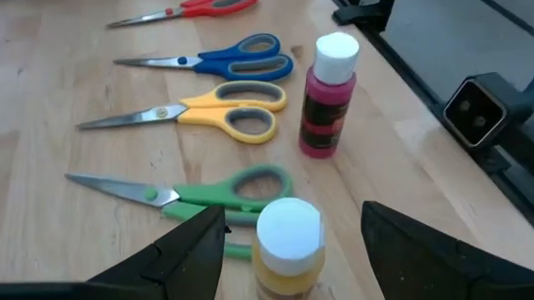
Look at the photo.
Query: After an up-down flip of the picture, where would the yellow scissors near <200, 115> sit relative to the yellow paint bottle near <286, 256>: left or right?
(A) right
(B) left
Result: (B)
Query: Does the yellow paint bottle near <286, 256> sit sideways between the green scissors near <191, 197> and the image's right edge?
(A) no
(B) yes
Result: (B)
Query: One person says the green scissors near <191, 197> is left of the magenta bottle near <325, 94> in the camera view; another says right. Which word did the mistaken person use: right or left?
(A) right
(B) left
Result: (A)
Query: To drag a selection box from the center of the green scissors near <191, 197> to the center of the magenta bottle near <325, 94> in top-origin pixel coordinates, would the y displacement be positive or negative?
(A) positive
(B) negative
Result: (B)
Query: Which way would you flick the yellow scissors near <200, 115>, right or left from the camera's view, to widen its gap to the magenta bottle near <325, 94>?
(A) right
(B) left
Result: (B)
